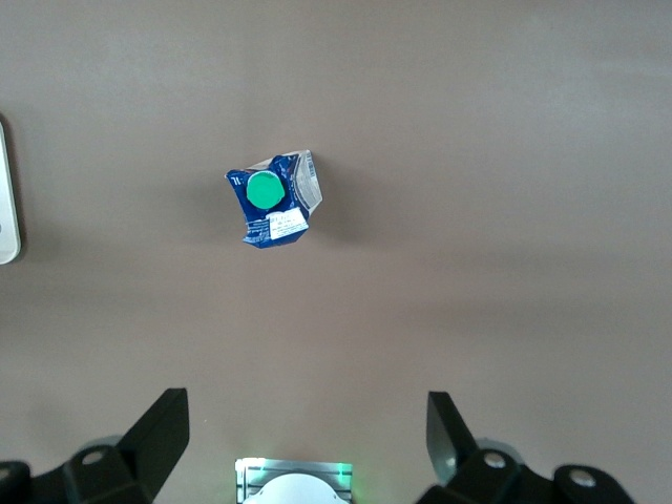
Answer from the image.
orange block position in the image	orange block not visible
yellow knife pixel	no yellow knife in this image
